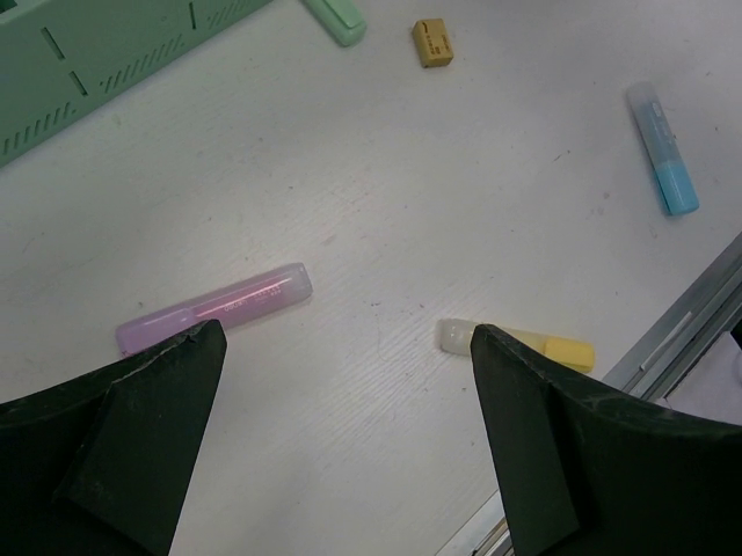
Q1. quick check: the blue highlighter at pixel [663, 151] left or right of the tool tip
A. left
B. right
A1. B.

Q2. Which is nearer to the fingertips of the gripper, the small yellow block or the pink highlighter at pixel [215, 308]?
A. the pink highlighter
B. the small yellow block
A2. A.

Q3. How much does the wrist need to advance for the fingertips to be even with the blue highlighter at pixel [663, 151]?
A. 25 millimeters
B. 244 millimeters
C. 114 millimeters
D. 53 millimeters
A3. B.

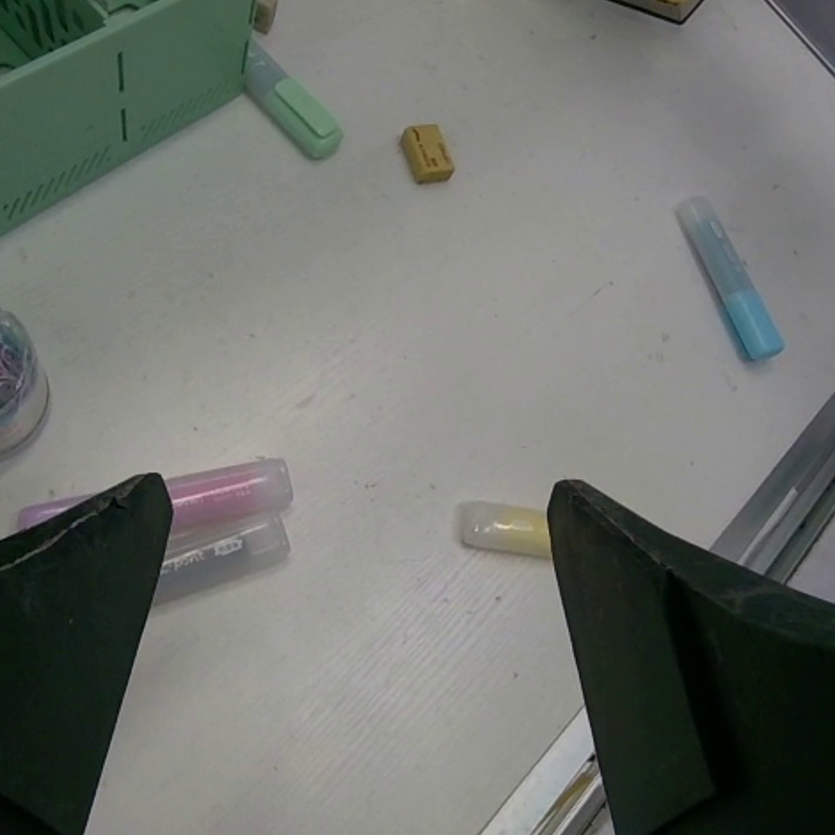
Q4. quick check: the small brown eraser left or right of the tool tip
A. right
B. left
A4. A.

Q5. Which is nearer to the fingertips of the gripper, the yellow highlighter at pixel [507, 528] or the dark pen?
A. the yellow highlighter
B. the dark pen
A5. B.

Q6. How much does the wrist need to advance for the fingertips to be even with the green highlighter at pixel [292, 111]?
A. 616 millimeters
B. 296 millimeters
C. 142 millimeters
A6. B.

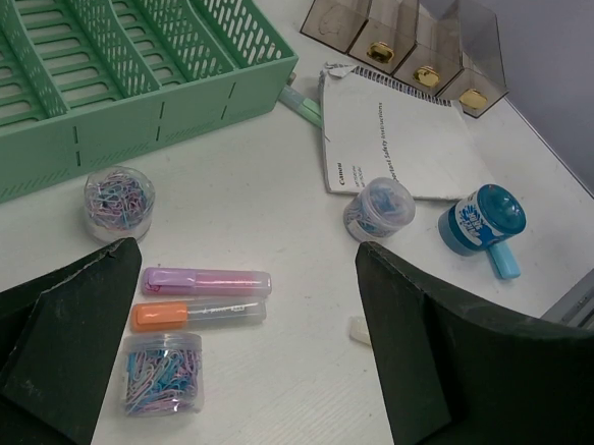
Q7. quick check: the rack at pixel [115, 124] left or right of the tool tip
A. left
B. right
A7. A.

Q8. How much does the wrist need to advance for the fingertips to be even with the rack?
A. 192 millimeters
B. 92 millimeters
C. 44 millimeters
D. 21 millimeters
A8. A.

